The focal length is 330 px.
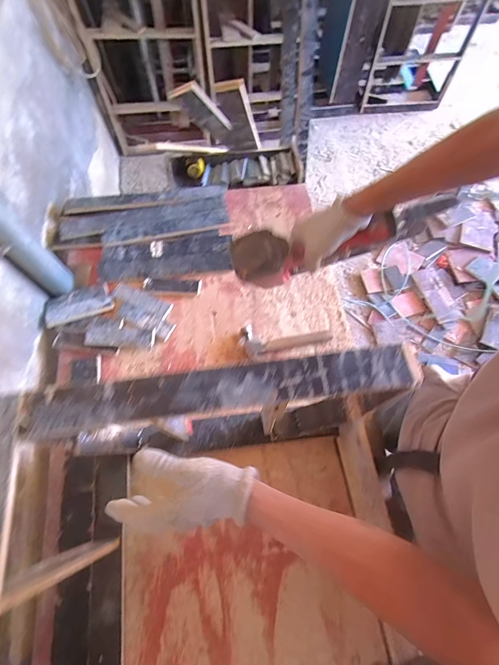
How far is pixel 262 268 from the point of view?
1.667ft

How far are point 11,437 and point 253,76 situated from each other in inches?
87.91

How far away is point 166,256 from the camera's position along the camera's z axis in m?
0.97

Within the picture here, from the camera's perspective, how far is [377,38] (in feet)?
5.32

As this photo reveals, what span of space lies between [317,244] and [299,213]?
0.65 metres

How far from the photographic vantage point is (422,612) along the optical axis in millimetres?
306

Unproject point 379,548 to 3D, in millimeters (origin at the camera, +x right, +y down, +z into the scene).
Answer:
(136, 226, 342)

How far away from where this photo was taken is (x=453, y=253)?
1779mm

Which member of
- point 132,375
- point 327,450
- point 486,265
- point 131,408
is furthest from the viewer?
point 486,265

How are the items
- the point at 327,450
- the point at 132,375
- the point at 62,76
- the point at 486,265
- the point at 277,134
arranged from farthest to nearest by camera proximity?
the point at 277,134, the point at 486,265, the point at 62,76, the point at 132,375, the point at 327,450

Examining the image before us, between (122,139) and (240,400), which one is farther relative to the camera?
(122,139)

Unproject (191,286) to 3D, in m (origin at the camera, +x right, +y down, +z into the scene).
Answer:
(-0.169, -0.135, 0.953)

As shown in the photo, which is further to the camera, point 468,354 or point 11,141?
point 468,354

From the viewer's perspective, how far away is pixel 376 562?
33.3 centimetres

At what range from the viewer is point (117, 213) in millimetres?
1048

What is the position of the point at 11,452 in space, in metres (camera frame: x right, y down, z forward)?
(-0.297, 0.150, 0.407)

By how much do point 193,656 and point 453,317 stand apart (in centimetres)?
168.0

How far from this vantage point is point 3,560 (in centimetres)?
36.1

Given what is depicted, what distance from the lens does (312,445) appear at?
0.77 m

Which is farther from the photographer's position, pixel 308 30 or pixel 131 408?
pixel 308 30

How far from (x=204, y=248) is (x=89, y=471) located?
26.10 inches

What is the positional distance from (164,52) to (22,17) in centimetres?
78.3

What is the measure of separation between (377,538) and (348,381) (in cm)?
17.7
